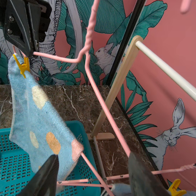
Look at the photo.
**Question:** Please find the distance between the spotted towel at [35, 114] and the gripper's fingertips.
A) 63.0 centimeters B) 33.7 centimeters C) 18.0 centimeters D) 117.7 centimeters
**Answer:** C

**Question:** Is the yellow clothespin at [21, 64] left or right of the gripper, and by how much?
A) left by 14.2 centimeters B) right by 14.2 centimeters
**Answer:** A

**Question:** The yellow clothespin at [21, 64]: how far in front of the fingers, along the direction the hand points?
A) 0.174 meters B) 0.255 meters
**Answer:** A

